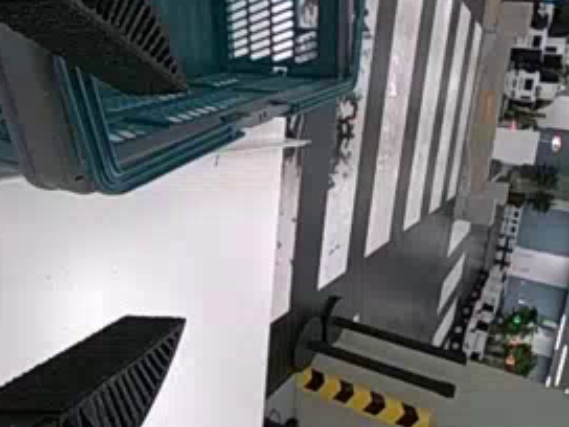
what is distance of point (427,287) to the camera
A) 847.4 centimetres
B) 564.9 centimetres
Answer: B) 564.9 centimetres
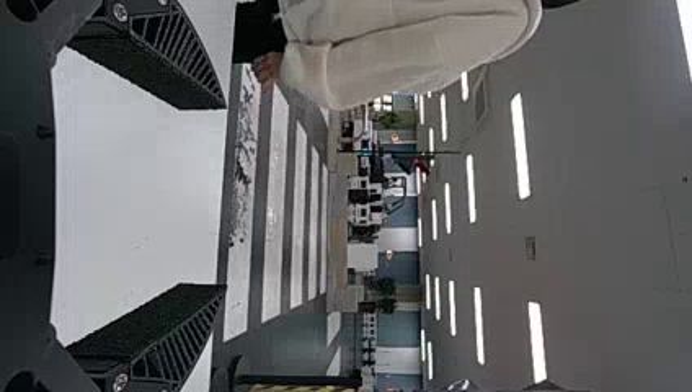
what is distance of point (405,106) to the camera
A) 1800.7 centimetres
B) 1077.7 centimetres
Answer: B) 1077.7 centimetres
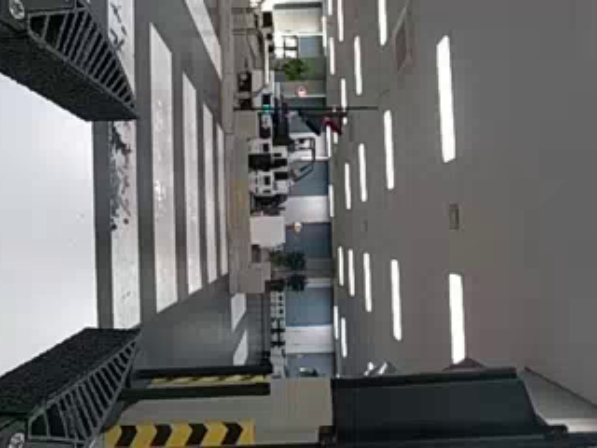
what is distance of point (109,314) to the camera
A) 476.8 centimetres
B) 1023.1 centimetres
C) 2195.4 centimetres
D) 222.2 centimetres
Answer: D) 222.2 centimetres
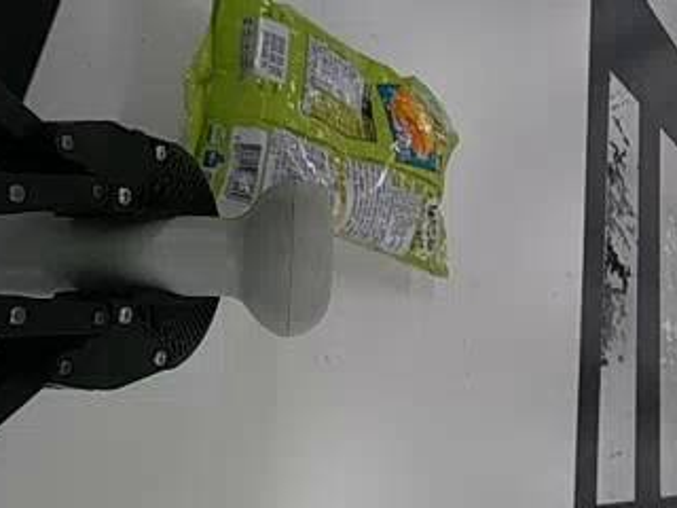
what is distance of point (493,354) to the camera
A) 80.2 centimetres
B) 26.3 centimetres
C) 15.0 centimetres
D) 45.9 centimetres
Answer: D) 45.9 centimetres
